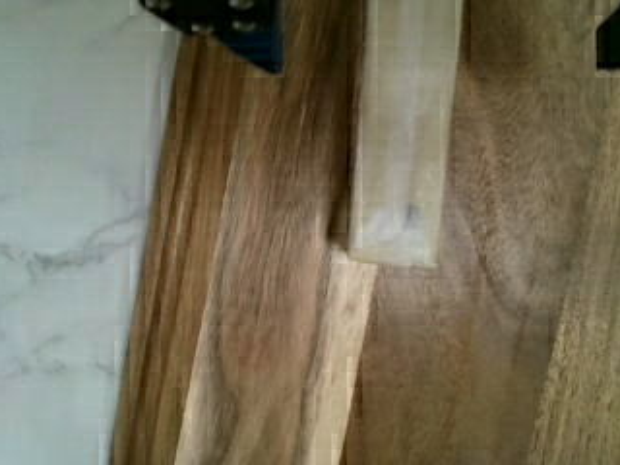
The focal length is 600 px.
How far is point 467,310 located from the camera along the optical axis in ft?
0.763

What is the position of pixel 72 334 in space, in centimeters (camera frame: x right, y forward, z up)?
(-9.9, 25.2, -4.2)

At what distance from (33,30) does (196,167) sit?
0.088m

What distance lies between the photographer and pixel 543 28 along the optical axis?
0.726 feet

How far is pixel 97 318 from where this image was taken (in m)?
0.251

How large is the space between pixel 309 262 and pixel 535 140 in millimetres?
98

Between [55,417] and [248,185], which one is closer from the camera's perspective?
[248,185]

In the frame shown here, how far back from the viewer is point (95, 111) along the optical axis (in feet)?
0.795

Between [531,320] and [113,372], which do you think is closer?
[531,320]

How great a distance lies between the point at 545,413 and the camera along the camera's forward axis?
235 mm

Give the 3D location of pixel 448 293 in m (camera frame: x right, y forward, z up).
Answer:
(0.054, 0.232, -0.024)

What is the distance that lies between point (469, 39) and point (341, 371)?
136 mm

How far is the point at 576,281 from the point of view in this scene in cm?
23.0

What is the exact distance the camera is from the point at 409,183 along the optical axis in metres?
0.191

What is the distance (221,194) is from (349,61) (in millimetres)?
70

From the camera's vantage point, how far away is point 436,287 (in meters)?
0.232

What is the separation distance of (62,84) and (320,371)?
0.507 feet

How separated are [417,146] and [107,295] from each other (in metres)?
0.143

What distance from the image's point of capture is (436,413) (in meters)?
0.237

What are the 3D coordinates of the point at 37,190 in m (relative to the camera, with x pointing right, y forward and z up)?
(-0.112, 0.247, 0.017)
